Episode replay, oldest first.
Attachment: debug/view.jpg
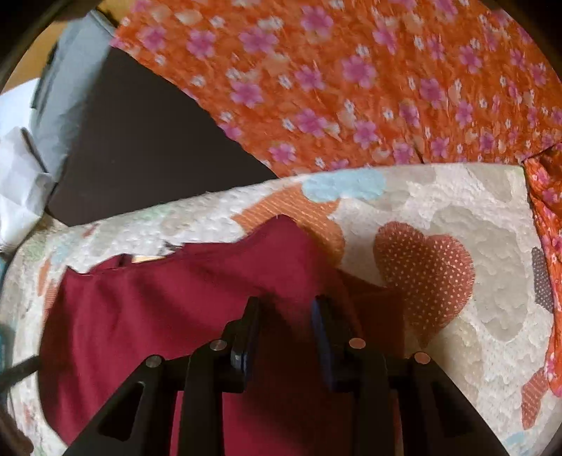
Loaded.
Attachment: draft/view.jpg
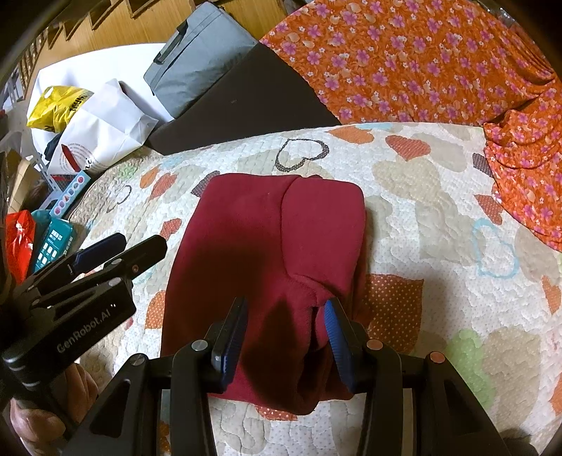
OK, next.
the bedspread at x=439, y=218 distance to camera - 9.0 inches
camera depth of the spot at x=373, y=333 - 6.9 inches
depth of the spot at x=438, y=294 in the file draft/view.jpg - 7.0 inches
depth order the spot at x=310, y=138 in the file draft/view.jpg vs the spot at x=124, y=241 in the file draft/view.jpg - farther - the spot at x=310, y=138 in the file draft/view.jpg
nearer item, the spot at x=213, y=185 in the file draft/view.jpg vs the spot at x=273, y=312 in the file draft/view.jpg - the spot at x=273, y=312 in the file draft/view.jpg
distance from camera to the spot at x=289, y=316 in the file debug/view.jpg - 4.6 inches
